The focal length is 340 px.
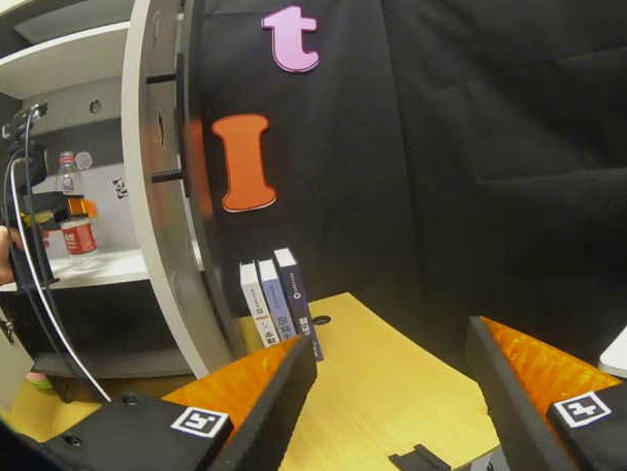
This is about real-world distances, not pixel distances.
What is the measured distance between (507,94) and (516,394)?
102.3 cm

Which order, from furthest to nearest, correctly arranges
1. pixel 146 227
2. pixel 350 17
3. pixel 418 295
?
pixel 418 295
pixel 350 17
pixel 146 227

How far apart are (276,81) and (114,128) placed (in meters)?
0.596

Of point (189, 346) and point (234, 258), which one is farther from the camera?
point (234, 258)

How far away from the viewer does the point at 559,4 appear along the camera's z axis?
48.3 cm

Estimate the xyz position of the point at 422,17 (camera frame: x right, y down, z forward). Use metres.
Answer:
(0.388, -0.964, 0.970)

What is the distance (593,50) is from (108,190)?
133.7 cm

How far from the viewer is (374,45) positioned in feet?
3.606

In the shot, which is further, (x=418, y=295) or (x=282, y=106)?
(x=418, y=295)

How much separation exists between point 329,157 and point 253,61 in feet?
1.603

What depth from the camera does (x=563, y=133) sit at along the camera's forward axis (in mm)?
658

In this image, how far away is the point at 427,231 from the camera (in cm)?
124.2

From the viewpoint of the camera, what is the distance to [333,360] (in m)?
0.857

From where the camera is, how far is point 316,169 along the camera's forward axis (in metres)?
1.146

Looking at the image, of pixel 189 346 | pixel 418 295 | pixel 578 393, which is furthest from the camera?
pixel 418 295

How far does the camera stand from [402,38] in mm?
1066

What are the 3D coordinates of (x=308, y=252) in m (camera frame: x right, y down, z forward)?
(-0.018, 0.071, 1.206)

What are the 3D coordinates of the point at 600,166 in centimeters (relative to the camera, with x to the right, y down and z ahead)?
(72.8, -17.6, 58.9)

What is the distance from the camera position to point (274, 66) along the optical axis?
102.4 cm

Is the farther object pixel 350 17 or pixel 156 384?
pixel 350 17

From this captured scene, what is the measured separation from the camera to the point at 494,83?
809mm

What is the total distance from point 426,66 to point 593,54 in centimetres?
65.9

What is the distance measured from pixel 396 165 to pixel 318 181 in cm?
32.4
